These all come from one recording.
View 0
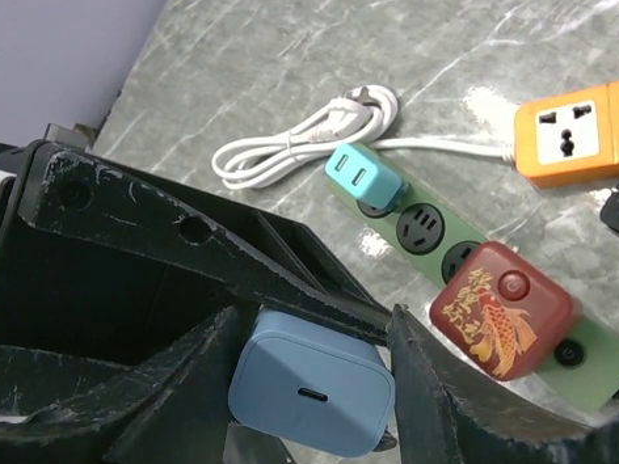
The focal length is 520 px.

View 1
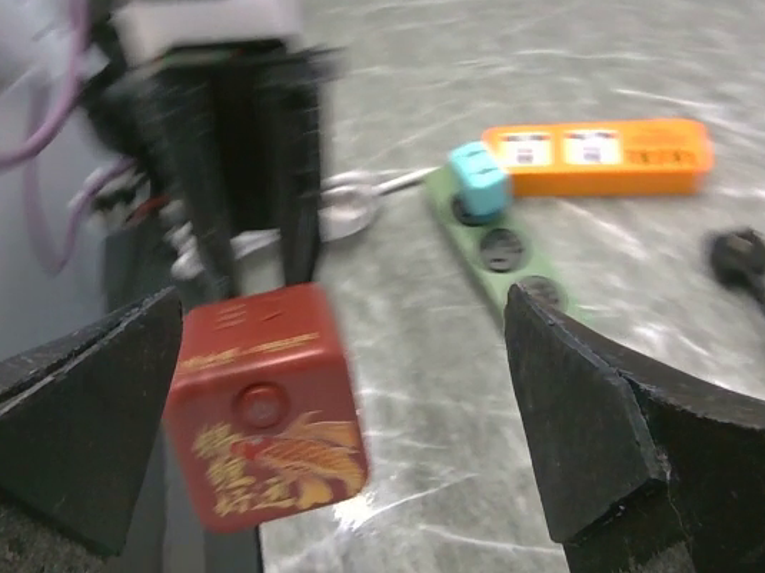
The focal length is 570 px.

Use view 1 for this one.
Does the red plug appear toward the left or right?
left
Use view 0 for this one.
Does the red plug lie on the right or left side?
right
